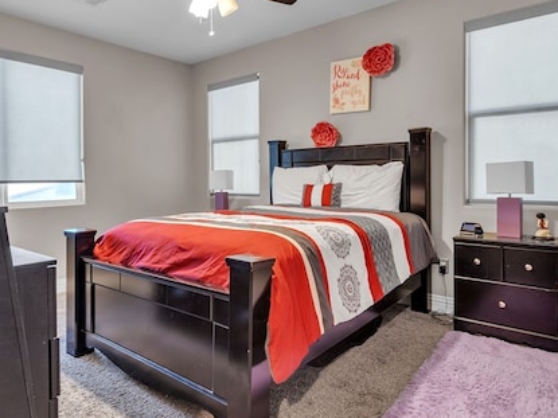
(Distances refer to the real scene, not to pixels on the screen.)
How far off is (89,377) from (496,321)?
99.6 inches

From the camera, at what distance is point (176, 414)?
6.02 ft

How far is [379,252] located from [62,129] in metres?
3.19

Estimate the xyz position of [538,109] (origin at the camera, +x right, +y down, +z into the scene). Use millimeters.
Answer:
(1833, -719, 2943)

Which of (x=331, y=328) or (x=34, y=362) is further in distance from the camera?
(x=331, y=328)

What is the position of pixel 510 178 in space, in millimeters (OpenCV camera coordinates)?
(1478, -210, 2681)

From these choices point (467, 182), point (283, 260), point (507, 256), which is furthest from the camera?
point (467, 182)

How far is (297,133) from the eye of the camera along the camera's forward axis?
4.11 m

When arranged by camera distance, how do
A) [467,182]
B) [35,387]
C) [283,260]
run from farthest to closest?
[467,182] > [283,260] > [35,387]

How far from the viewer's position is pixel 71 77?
3742mm

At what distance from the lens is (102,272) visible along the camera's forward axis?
7.02ft

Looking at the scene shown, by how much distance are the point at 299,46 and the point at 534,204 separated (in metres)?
2.53

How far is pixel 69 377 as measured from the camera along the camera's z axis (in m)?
2.11

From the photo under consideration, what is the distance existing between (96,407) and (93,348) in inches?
22.7

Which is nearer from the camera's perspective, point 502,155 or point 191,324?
point 191,324

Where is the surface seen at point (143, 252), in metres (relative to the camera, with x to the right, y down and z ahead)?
(-0.71, 0.22, 2.02)

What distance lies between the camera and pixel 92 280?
7.24 ft

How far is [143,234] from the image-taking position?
2.09m

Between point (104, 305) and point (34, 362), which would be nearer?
point (34, 362)

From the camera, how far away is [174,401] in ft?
6.37

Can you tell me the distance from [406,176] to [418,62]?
0.96m

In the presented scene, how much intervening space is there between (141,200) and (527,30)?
155 inches

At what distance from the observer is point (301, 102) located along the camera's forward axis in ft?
13.3
